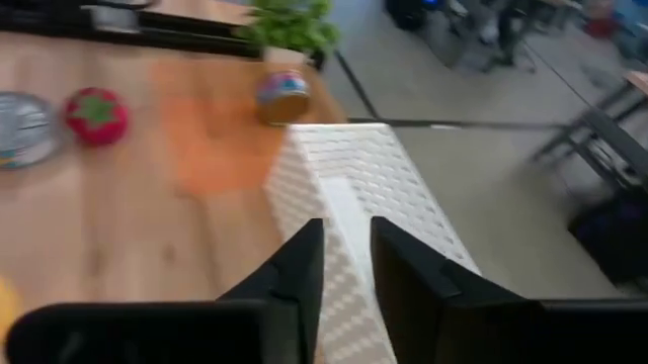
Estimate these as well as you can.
I want to know how far the point at column 363, row 66 is from the camera. Answer in m. Digits only.

2.567

dist the point at column 363, row 66 to the point at column 151, row 159 in m? Digits only.

2.378

distance from the point at column 102, row 190 to the point at column 306, row 343 in m? Digits only.

0.390

From where this photo was taken, how far away is the point at column 236, row 86 in m? Digits only.

0.557

